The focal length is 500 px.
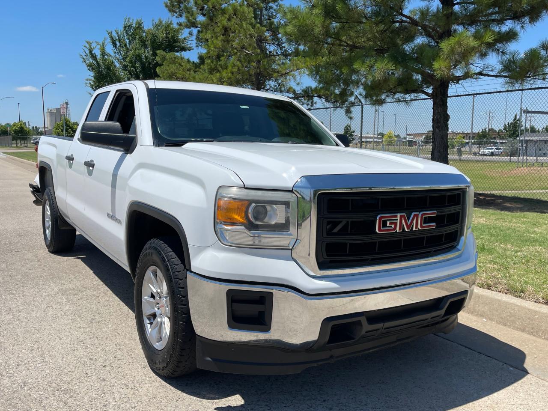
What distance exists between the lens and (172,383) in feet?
9.91

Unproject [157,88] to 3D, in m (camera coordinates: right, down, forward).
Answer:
(-0.93, -0.94, 3.99)

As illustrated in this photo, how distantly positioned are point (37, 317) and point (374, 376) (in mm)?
2734

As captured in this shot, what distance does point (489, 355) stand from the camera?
3.56m

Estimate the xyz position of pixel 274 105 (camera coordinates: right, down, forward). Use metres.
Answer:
(0.01, -0.91, 4.54)

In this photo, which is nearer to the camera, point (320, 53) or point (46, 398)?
point (46, 398)

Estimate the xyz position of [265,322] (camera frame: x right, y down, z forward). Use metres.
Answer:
(-0.04, 0.58, 2.48)

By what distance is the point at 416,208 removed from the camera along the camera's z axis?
2.84 meters

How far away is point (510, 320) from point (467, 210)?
1429 millimetres

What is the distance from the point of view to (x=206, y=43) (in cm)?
1608

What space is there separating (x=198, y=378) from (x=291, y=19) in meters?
8.91

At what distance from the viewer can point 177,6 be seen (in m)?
21.2

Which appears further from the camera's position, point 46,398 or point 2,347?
point 2,347

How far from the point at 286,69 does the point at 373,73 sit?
235 inches

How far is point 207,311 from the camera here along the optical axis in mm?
2533

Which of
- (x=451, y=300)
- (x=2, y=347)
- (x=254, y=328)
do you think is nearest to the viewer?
(x=254, y=328)

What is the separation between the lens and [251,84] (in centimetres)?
1566

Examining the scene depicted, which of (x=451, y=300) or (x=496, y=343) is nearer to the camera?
(x=451, y=300)

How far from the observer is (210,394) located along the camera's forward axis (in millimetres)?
2910

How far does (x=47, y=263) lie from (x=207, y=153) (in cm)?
355

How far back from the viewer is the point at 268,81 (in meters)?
16.0

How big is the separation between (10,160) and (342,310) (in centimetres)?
3082

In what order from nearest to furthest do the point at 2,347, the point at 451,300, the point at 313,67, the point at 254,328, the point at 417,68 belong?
1. the point at 254,328
2. the point at 451,300
3. the point at 2,347
4. the point at 417,68
5. the point at 313,67
